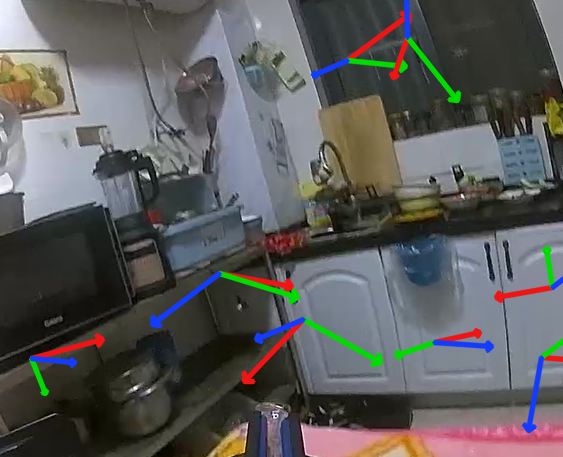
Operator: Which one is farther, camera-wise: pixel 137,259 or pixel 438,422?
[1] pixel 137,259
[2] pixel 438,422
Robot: 2
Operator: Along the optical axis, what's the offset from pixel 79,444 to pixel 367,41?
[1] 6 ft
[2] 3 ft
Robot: 1
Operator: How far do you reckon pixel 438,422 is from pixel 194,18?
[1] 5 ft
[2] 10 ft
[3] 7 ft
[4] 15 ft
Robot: 3
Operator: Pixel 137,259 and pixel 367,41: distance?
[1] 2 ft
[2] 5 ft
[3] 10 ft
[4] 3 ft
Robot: 2
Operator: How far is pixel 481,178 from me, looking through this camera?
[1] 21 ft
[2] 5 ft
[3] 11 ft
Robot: 2
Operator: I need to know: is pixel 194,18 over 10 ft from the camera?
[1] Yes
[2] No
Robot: 2
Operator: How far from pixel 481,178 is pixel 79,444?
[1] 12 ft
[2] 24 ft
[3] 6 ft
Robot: 3
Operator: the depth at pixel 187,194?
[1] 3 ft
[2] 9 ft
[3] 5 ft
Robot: 3
